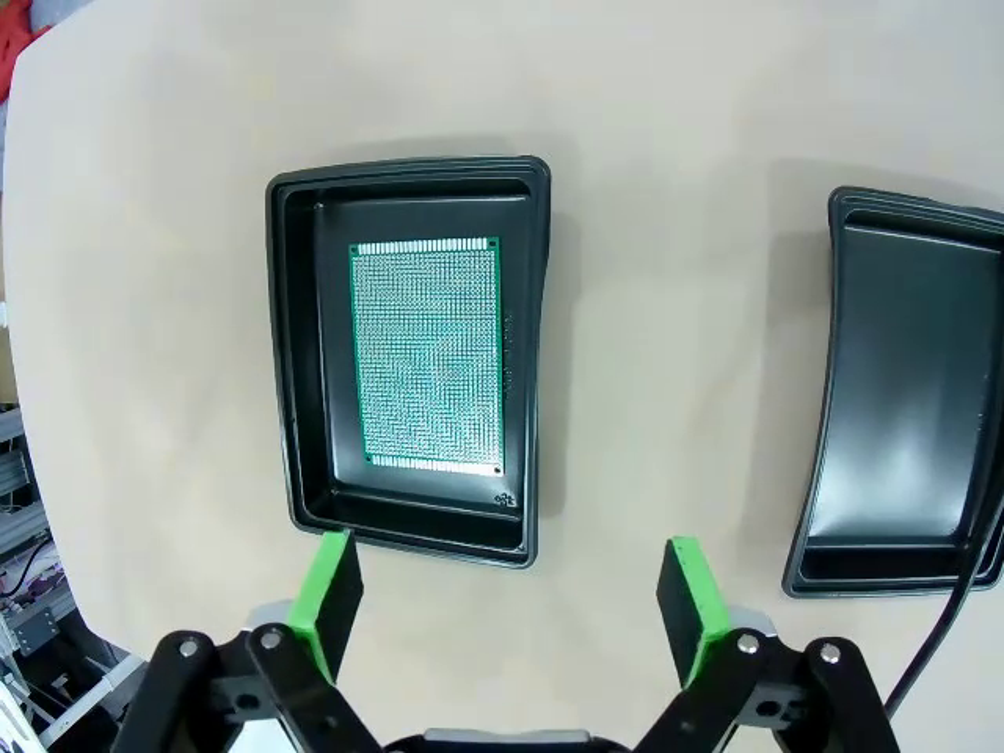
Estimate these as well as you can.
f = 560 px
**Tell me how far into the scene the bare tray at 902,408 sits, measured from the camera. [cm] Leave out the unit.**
23.2

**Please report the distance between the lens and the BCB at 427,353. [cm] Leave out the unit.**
28.2

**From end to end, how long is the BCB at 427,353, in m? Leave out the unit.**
0.120

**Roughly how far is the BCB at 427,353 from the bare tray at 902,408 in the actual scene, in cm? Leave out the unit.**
24.6

